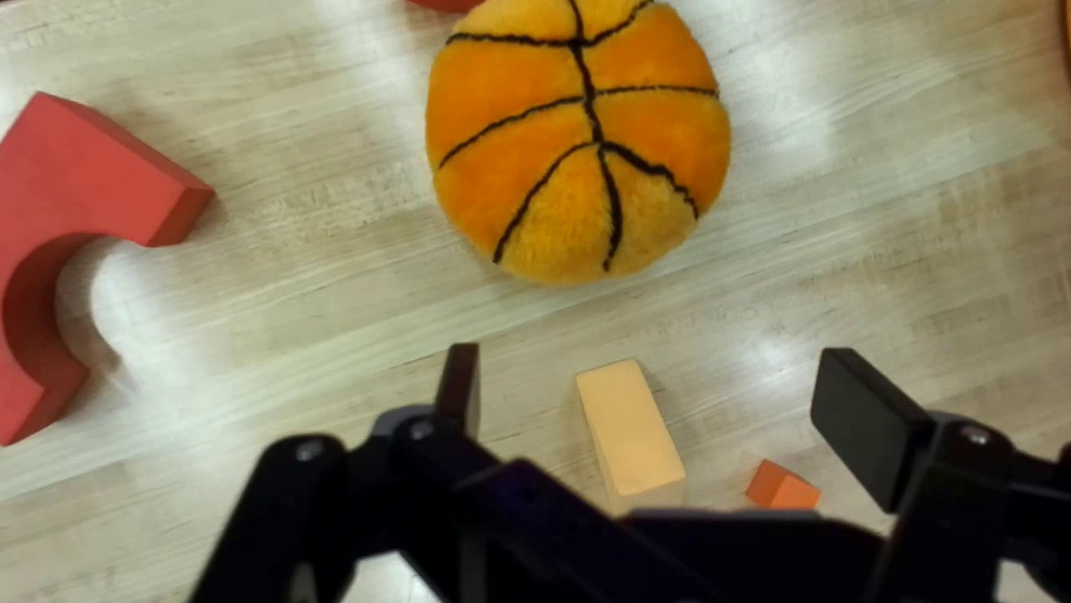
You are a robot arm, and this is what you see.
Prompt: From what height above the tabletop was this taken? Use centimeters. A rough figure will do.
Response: It's 34 centimetres up.

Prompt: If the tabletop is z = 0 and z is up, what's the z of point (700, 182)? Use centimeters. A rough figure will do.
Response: Its height is 9 centimetres.

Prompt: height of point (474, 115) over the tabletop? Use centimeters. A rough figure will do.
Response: Its height is 9 centimetres.

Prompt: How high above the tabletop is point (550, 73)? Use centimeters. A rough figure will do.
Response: It's 10 centimetres up.

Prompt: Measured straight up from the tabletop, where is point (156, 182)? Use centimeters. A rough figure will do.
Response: Its height is 4 centimetres.

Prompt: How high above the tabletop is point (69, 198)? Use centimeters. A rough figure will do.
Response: It's 4 centimetres up.

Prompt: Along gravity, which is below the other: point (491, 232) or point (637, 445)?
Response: It's point (637, 445).

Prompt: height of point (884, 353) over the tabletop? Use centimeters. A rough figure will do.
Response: It's 0 centimetres up.

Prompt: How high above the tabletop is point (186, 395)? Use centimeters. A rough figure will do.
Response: It's 0 centimetres up.

